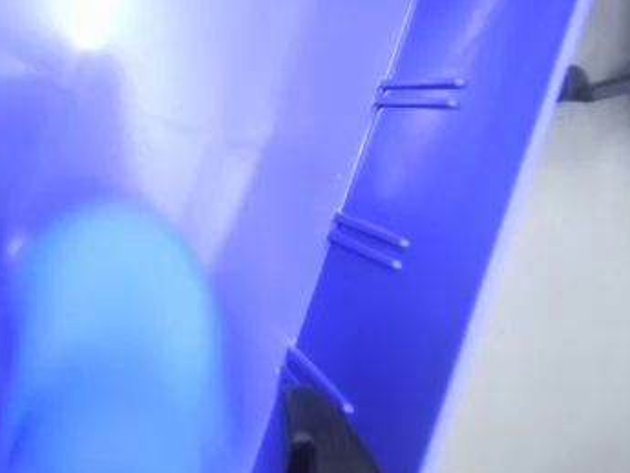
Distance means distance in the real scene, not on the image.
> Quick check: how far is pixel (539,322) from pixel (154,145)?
About 106.0 centimeters.
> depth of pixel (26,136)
About 15.1 centimeters.
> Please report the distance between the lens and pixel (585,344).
About 117.7 centimeters.
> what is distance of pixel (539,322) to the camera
About 113.9 centimeters.
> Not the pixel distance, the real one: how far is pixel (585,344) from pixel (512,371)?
About 15.2 centimeters.
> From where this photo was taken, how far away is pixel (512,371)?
About 110.4 centimeters.
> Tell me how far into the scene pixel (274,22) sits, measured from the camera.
About 18.0 centimeters.
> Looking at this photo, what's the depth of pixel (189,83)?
About 17.0 centimeters.
